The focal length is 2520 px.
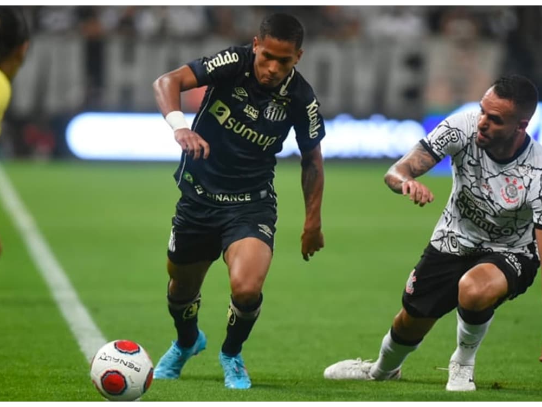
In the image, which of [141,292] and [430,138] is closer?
[430,138]

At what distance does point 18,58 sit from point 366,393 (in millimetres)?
2602

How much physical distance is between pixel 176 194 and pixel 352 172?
6187 millimetres

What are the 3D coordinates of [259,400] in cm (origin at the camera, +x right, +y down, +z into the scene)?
(-6, 101, 1291)

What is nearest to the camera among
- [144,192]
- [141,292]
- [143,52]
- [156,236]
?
[141,292]

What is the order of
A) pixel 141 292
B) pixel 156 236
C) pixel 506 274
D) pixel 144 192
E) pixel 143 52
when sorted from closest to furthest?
pixel 506 274 < pixel 141 292 < pixel 156 236 < pixel 144 192 < pixel 143 52

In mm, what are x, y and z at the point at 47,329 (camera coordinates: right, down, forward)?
(-1608, 906, 18143)

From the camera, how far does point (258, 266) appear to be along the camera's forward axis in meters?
13.4

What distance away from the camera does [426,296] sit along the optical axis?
13937 millimetres

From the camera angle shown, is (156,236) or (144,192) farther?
(144,192)

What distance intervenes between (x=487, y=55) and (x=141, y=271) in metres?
22.4

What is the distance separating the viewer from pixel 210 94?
13942mm

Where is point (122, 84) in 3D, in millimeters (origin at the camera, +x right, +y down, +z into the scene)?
(-2719, -2172, 46249)

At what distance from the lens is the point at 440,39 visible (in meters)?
46.9

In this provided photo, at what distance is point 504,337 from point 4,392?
225 inches

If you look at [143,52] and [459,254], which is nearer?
[459,254]

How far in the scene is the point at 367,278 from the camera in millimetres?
24429

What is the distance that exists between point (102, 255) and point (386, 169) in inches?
762

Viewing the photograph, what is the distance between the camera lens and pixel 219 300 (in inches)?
853

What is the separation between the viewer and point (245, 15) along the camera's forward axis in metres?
48.3

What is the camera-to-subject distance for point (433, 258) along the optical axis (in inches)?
555

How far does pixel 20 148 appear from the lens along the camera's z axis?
47551 mm

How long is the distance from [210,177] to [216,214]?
0.23 m
